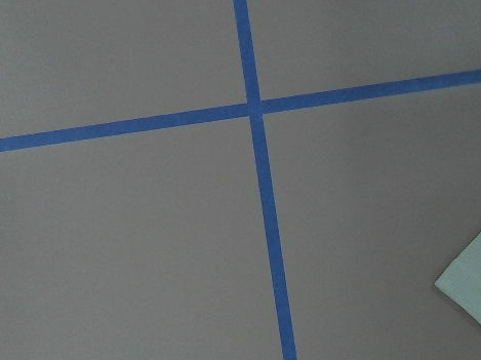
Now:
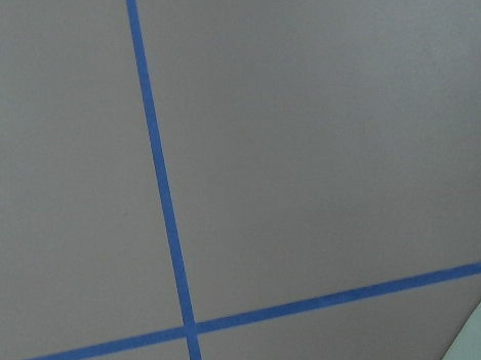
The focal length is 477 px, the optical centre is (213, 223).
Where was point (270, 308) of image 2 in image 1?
[351, 88]
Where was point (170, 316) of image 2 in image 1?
[232, 91]
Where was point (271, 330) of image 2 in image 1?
[350, 115]
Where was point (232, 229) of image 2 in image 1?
out of view
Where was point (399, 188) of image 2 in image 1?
out of view
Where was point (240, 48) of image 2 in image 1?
out of view
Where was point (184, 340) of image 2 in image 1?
[247, 118]
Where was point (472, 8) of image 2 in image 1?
out of view
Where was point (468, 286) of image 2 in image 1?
out of view
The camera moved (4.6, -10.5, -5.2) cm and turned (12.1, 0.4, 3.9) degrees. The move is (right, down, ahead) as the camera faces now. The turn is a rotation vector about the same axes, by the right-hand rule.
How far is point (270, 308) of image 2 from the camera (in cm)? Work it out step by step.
Match in image 1: (351, 88)
Lens distortion: small
Without the rotation = (351, 88) rotated by (-12.1, -0.4, -3.9) degrees = (337, 184)
Parallax in y = 184 - 308 = -124 px
Pixels from centre = 184 - 223 = -39 px
Depth = (focal length * move down - pixels from centre * move ahead) / parallax = (477 * (-10.5) - (-39) * (-5.2)) / (-124) = (-5008.5 - 202.8) / (-124) = -5211.3 / (-124) = 42.0 cm
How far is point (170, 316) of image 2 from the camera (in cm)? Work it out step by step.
Match in image 1: (232, 91)
Lens distortion: small
Without the rotation = (232, 91) rotated by (-12.1, -0.4, -3.9) degrees = (223, 194)
Parallax in y = 194 - 316 = -122 px
Pixels from centre = 194 - 223 = -29 px
Depth = (focal length * move down - pixels from centre * move ahead) / parallax = (477 * (-10.5) - (-29) * (-5.2)) / (-122) = (-5008.5 - 150.8) / (-122) = -5159.3 / (-122) = 42.3 cm
